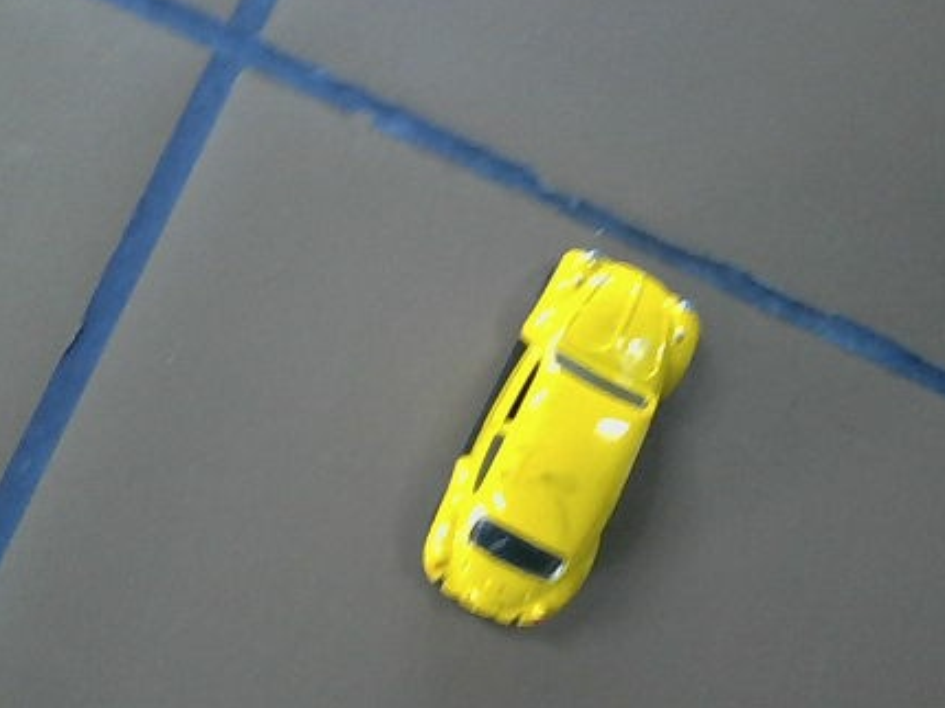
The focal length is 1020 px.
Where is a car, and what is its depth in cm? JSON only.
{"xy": [607, 341], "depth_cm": 28.8}
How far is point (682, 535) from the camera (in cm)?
31.2
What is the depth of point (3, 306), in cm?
29.6
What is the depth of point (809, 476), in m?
0.318
